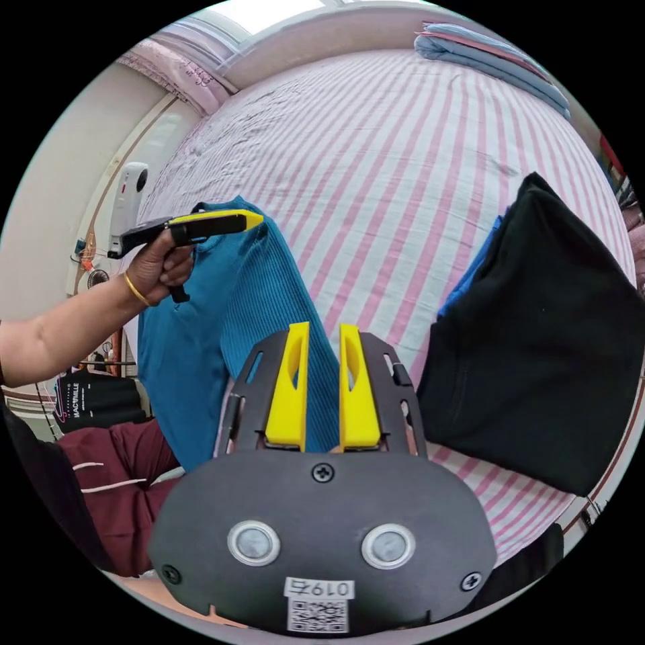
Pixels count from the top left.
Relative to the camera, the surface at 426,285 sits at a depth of 16.3 cm.
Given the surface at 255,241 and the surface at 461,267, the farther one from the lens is the surface at 255,241.
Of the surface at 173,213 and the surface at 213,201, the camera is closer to the surface at 213,201.
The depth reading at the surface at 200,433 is 29.4 cm.
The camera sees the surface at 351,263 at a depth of 19.9 cm.
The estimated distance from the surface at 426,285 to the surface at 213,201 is 49.5 cm.
